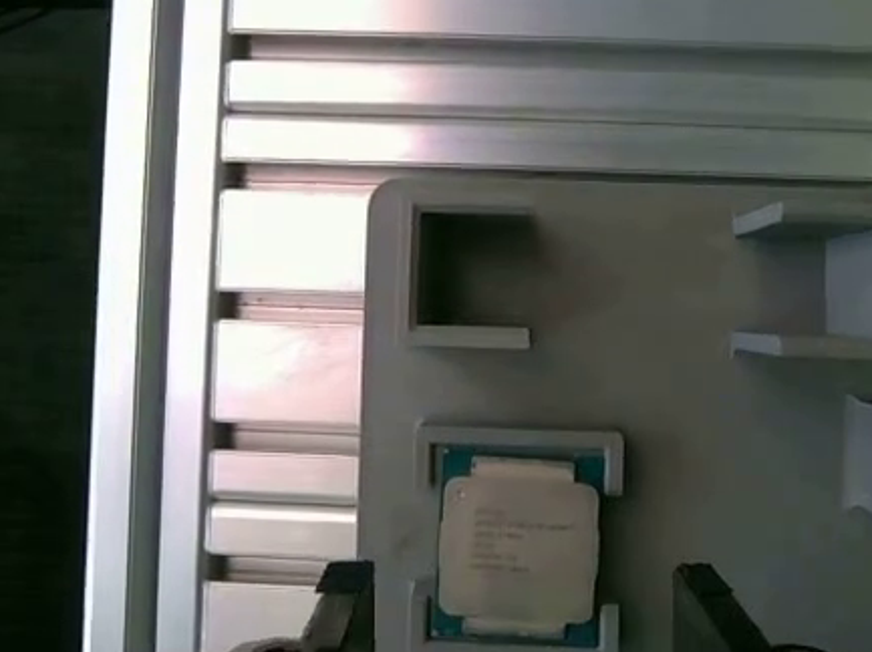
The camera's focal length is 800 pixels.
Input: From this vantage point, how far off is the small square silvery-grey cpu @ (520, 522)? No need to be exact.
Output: Somewhere near 22 centimetres.
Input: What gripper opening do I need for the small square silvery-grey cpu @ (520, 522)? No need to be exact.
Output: 4 centimetres, roughly.
